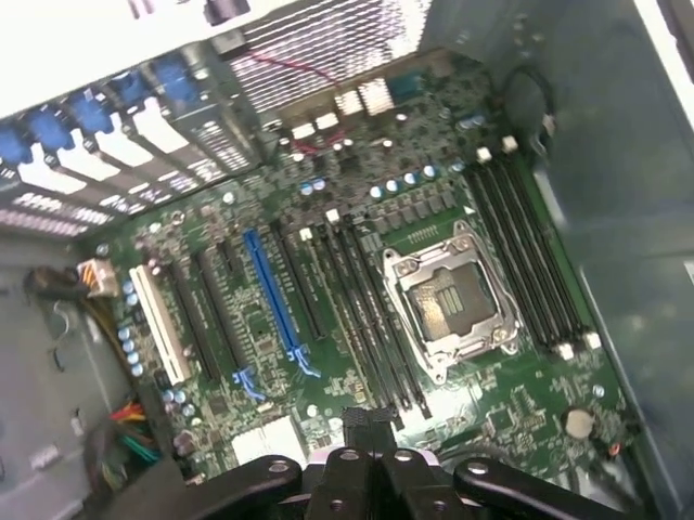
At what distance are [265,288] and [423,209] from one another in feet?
0.409

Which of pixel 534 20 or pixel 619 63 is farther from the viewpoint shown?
pixel 534 20

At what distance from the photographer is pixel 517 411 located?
0.302 meters

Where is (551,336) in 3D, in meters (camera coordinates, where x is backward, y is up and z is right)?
(-0.300, -0.051, 0.145)

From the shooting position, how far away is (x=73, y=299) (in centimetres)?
26.4

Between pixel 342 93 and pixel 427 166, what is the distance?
0.253 ft

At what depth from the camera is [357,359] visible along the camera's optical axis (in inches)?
11.90

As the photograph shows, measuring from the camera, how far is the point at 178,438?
296mm

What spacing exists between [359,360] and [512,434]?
0.121 meters

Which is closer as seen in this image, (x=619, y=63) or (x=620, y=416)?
(x=619, y=63)

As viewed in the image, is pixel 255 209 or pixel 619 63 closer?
pixel 619 63

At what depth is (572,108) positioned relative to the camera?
0.793 feet

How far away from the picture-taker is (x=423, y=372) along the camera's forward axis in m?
0.303

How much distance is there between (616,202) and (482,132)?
0.362 feet

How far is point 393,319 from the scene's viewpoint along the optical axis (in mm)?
304

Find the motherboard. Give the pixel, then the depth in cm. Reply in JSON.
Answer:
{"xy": [270, 261], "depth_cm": 30.8}

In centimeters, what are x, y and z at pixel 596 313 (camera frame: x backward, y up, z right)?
(-29.9, -3.4, 17.7)

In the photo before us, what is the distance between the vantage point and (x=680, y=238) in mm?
199
